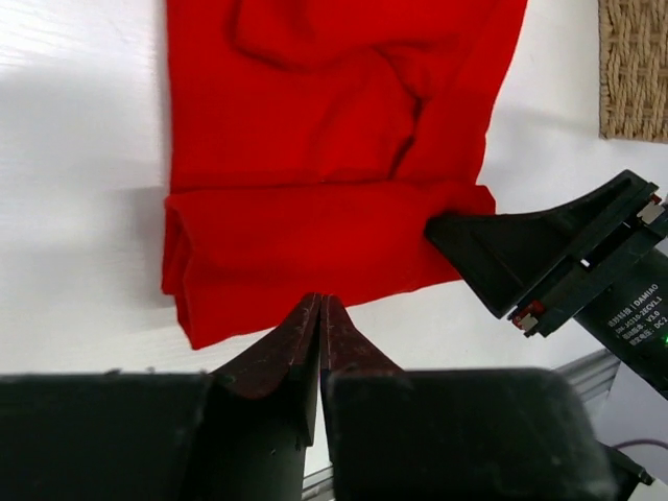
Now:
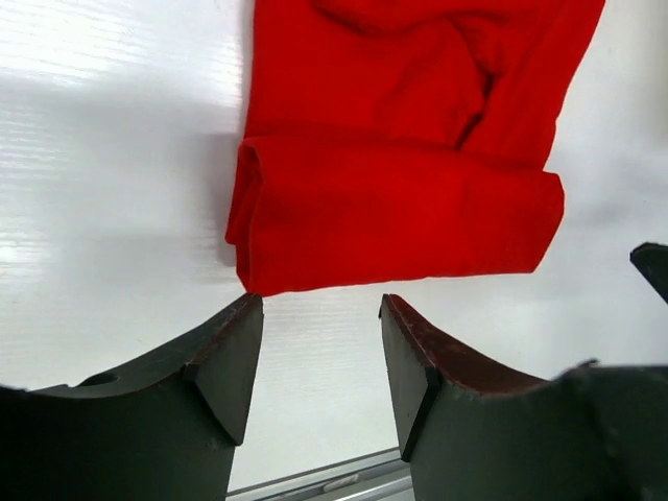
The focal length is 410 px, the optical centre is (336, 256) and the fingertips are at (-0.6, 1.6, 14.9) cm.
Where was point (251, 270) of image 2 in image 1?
[190, 323]
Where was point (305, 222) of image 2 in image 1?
[242, 271]
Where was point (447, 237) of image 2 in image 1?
[384, 260]
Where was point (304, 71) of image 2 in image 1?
[227, 114]
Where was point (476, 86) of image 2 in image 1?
[405, 110]
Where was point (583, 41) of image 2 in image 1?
[505, 60]
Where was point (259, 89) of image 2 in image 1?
[181, 141]
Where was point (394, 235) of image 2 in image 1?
[331, 268]
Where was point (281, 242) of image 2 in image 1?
[219, 293]
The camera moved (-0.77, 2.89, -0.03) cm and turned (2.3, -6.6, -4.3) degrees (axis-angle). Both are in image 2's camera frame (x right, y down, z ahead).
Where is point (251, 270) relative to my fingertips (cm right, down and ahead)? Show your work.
In image 1: (190, 323)
Lens distortion: small
With the camera's turn undone = (190, 323) rotated by (-2.3, 6.6, 4.3) degrees = (235, 328)
Shift in y = 328 - 270 = 58 px
Pixels from centre = 328 - 256 = 72 px
Depth = (focal length * move down - pixels from centre * move ahead) / shift = (410 * 2.89 - 72 * (-0.03)) / 58 = (1184.9 - (-2.16)) / 58 = 1187.06 / 58 = 20.5 cm
Right of the camera = (x - centre x) * depth / focal length = (251 - 336) * 20.5 / 410 = -4.2 cm
Down from the camera = (y - centre y) * depth / focal length = (270 - 256) * 20.5 / 410 = 0.7 cm
From the fingertips = (right, down, depth) - fingertips = (-4.2, 0.7, 20.5) - (-0.6, 1.6, 14.9) = (-3.6, -0.9, 5.6) cm
Between the fingers? no
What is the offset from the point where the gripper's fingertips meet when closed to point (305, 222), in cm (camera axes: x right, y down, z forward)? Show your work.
In image 1: (242, 271)
Lens distortion: small
With the camera's turn undone = (242, 271) rotated by (-2.3, 6.6, 4.3) degrees = (289, 282)
Shift in y = 282 - 222 = 60 px
Pixels from centre = 282 - 256 = 26 px
Depth = (focal length * move down - pixels from centre * move ahead) / shift = (410 * 2.89 - 26 * (-0.03)) / 60 = (1184.9 - (-0.78)) / 60 = 1185.68 / 60 = 19.8 cm
Right of the camera = (x - centre x) * depth / focal length = (305 - 336) * 19.8 / 410 = -1.5 cm
Down from the camera = (y - centre y) * depth / focal length = (222 - 256) * 19.8 / 410 = -1.6 cm
From the fingertips = (right, down, depth) - fingertips = (-1.5, -1.6, 19.8) - (-0.6, 1.6, 14.9) = (-0.9, -3.2, 4.9) cm
Between the fingers? no
